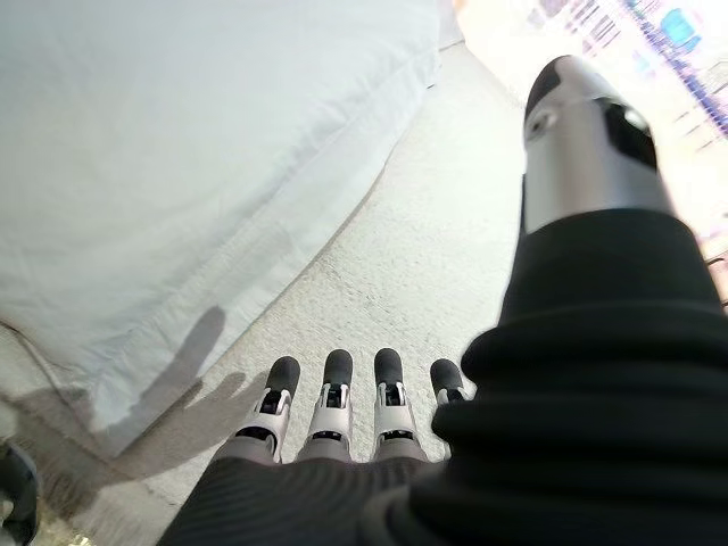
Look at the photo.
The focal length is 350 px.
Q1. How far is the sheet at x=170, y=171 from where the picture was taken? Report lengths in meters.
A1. About 0.220 meters.

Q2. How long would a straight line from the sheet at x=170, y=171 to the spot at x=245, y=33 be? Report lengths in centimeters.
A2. Looks like 10.7 centimeters.

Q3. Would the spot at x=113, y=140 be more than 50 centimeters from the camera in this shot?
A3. Nope.

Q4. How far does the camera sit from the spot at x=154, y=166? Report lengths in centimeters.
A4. The spot at x=154, y=166 sits about 21.7 centimeters away.

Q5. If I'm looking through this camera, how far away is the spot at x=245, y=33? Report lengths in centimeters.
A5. The camera is 23.5 centimeters from the spot at x=245, y=33.

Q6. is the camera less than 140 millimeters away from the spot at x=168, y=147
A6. Nope.

